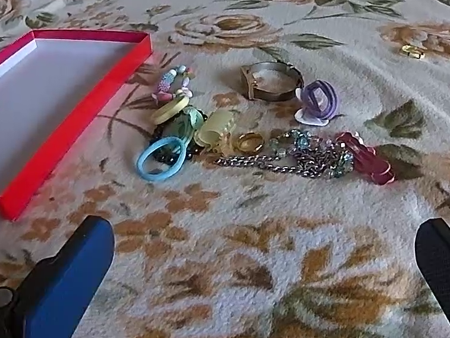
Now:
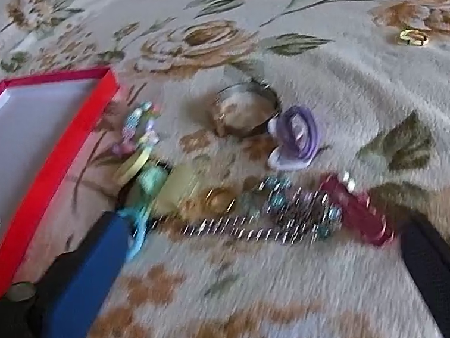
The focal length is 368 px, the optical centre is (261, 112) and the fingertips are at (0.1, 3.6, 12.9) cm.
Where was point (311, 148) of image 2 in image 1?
[330, 111]
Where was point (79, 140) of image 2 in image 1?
[111, 89]
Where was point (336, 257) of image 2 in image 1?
[349, 189]
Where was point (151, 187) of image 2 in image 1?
[194, 121]
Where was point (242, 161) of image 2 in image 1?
[269, 117]
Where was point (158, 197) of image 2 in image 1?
[200, 130]
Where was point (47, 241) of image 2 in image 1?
[78, 163]
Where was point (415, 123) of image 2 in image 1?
[411, 108]
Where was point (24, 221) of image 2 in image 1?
[54, 146]
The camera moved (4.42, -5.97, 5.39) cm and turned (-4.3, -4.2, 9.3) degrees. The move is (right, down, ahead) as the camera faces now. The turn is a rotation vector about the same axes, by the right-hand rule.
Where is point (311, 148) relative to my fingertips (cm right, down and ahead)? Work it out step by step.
Match in image 1: (330, 111)
Lens distortion: small
Corrected for the turn = (330, 111) rotated by (4.3, 4.2, -9.3) degrees = (355, 70)
Disparity in y = 70 - 148 = -78 px
Pixels from centre = 70 - 112 = -42 px
Depth = (focal length × move down - pixels from centre × move ahead) / disparity = (368 × (-5.97) - (-42) × 5.39) / (-78) = (-2196.96 - (-226.38)) / (-78) = -1970.58 / (-78) = 25.3 cm
Right of the camera = (x - centre x) × depth / focal length = (311 - 261) × 25.3 / 368 = 3.4 cm
Down from the camera = (y - centre y) × depth / focal length = (148 - 112) × 25.3 / 368 = 2.5 cm
From the fingertips = (right, down, depth) - fingertips = (3.4, 2.5, 25.3) - (0.1, 3.6, 12.9) = (3.3, -1.1, 12.4) cm
Would the fingertips close on that exact spot? no
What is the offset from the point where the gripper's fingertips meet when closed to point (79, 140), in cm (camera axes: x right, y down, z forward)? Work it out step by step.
Match in image 1: (111, 89)
Lens distortion: too large to triangulate
Estimated depth ≈ 32.9 cm
Right of the camera ≈ -18.0 cm
Down from the camera ≈ 2.7 cm
From the fingertips = (right, down, depth) - fingertips = (-18.0, 2.7, 32.9) - (0.1, 3.6, 12.9) = (-18.1, -0.9, 20.0) cm
Would the fingertips close on that exact spot? no
